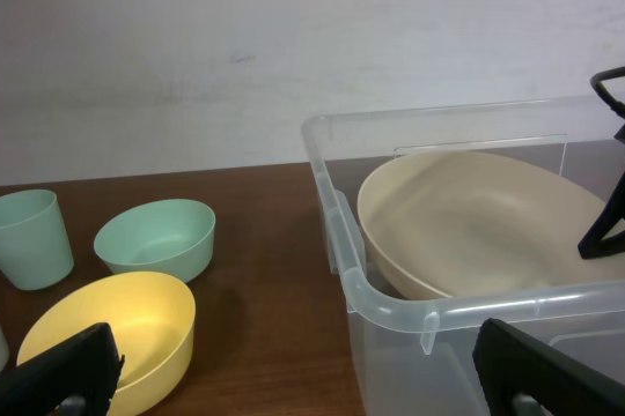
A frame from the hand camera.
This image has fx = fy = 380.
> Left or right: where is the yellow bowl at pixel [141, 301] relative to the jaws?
left
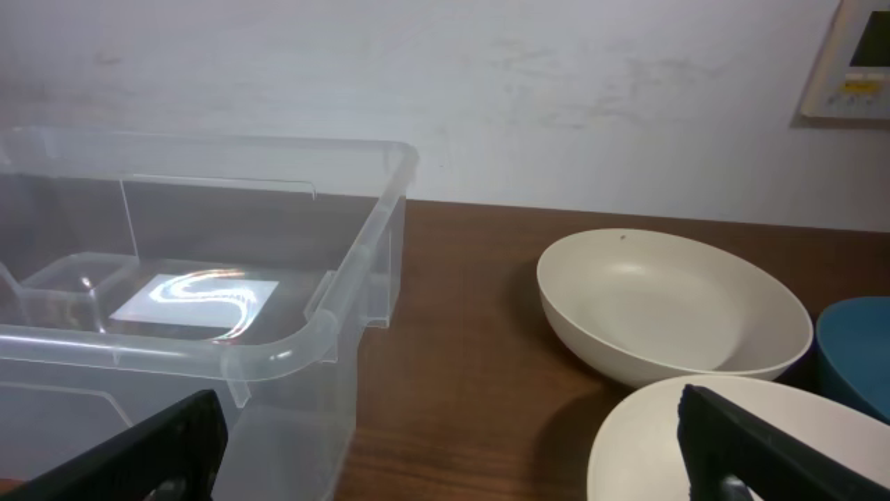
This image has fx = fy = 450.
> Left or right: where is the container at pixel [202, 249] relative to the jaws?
left
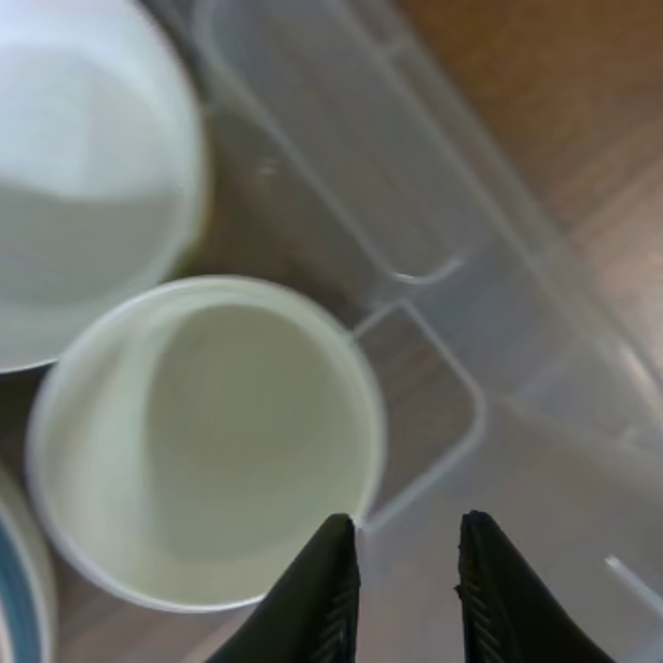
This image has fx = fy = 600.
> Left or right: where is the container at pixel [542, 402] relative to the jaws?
right
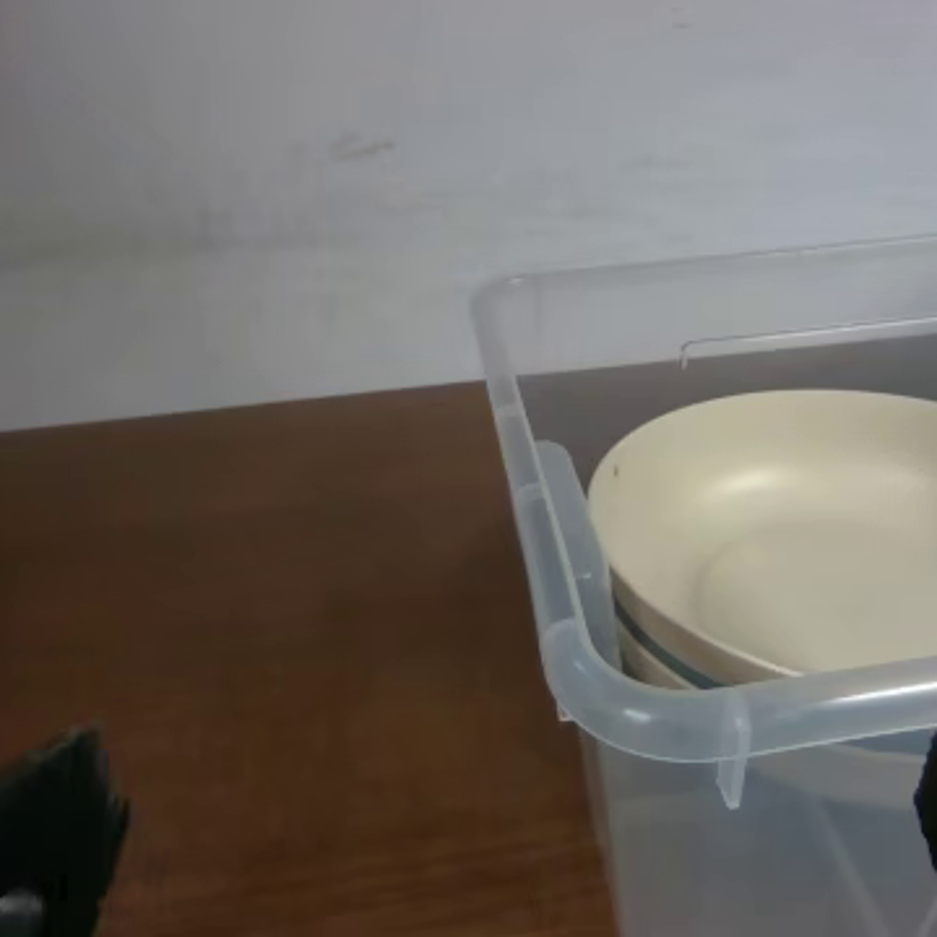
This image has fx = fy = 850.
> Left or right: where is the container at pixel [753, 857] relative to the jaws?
right
